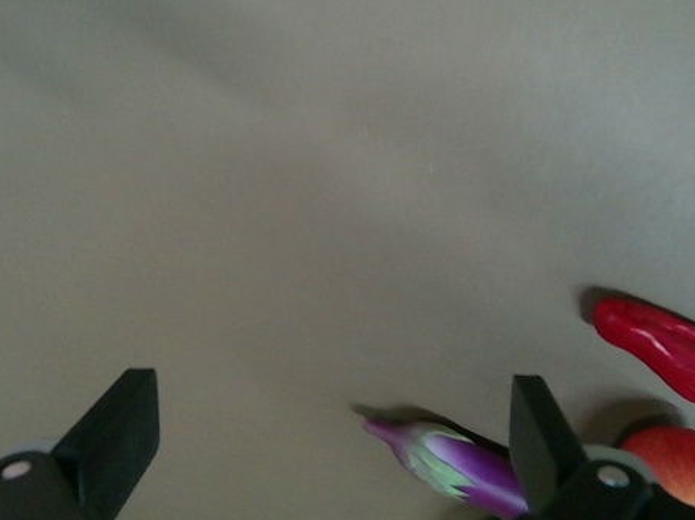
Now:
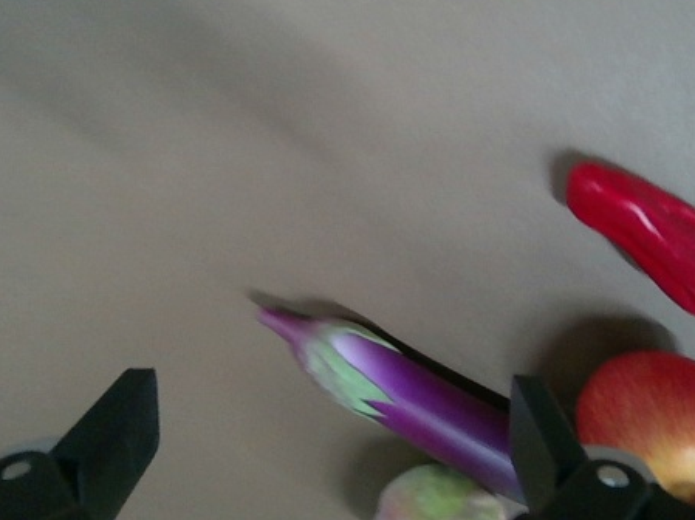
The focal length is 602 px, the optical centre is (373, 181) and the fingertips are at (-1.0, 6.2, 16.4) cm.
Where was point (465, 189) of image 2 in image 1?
[516, 319]
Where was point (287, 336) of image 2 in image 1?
[389, 441]
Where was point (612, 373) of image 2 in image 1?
[636, 447]
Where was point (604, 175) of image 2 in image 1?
[621, 309]
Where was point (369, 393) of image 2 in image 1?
[456, 480]
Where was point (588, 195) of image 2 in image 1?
[611, 325]
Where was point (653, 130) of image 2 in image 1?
[654, 265]
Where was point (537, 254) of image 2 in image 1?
[573, 361]
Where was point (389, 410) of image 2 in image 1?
[472, 491]
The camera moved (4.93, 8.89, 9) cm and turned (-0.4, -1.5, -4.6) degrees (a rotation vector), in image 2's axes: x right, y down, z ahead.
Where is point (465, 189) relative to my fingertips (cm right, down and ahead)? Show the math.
Same point in image 1: (516, 319)
Lens distortion: small
Corrected for the turn = (516, 319) rotated by (0.4, 1.5, 4.6) degrees = (521, 327)
Shift in y = 327 - 189 = 138 px
Pixels from centre = 327 - 181 = 146 px
Depth = (focal length · move down - pixels from centre · move ahead) / shift = (602 · 8.89 - 146 · 9) / 138 = (5351.78 - 1314) / 138 = 4037.78 / 138 = 29.3 cm
Right of the camera = (x - centre x) · depth / focal length = (465 - 373) · 29.3 / 602 = 4.5 cm
Down from the camera = (y - centre y) · depth / focal length = (189 - 181) · 29.3 / 602 = 0.4 cm
From the fingertips = (right, down, depth) - fingertips = (4.5, 0.4, 29.3) - (-1.0, 6.2, 16.4) = (5.5, -5.8, 12.9) cm
Is that point where the fingertips would close? no
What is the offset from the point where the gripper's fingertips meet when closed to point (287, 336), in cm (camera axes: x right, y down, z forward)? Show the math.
Same point in image 1: (389, 441)
Lens distortion: small
Corrected for the turn = (389, 441) rotated by (0.4, 1.5, 4.6) degrees = (384, 437)
Shift in y = 437 - 336 = 101 px
Pixels from centre = 437 - 181 = 256 px
Depth = (focal length · move down - pixels from centre · move ahead) / shift = (602 · 8.89 - 256 · 9) / 101 = (5351.78 - 2304) / 101 = 3047.78 / 101 = 30.2 cm
Right of the camera = (x - centre x) · depth / focal length = (287 - 373) · 30.2 / 602 = -4.3 cm
Down from the camera = (y - centre y) · depth / focal length = (336 - 181) · 30.2 / 602 = 7.8 cm
From the fingertips = (right, down, depth) - fingertips = (-4.3, 7.8, 30.2) - (-1.0, 6.2, 16.4) = (-3.3, 1.6, 13.8) cm
Is that point where the fingertips would close? no
